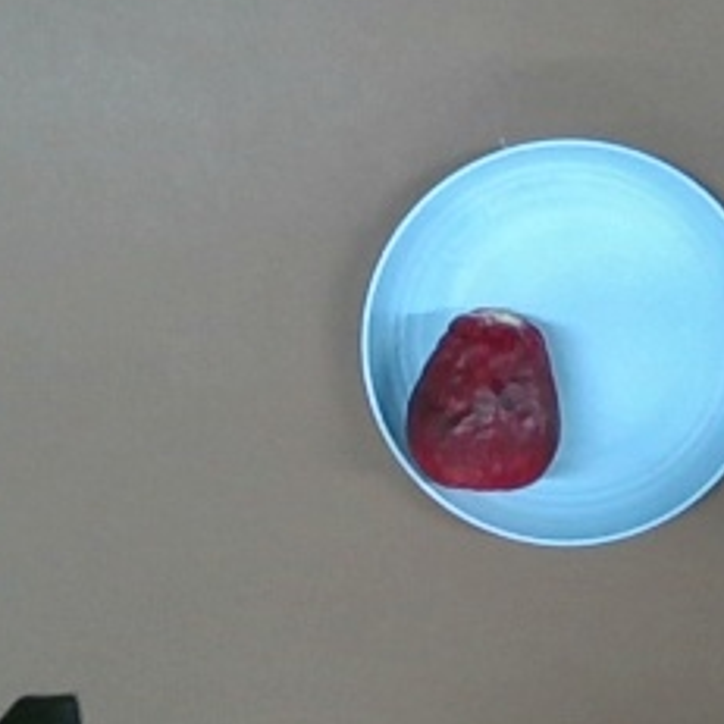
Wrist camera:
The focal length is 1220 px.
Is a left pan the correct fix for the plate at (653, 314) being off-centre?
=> no
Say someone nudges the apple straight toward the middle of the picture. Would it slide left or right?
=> left
